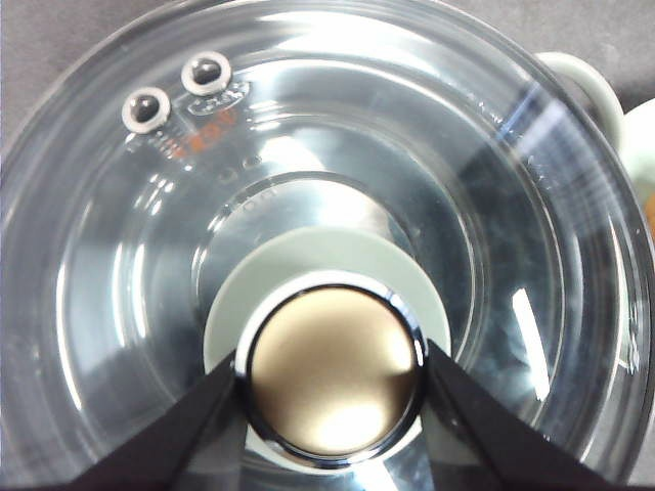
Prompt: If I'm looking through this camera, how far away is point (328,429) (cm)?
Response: It's 10.8 centimeters away.

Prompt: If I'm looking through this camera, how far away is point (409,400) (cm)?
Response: It's 10.7 centimeters away.

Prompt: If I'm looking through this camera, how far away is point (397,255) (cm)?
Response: It's 13.9 centimeters away.

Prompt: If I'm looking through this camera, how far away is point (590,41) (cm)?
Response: It's 33.3 centimeters away.

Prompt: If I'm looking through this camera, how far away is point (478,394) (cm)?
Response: It's 9.6 centimeters away.

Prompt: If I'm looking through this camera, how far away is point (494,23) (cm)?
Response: It's 32.6 centimeters away.

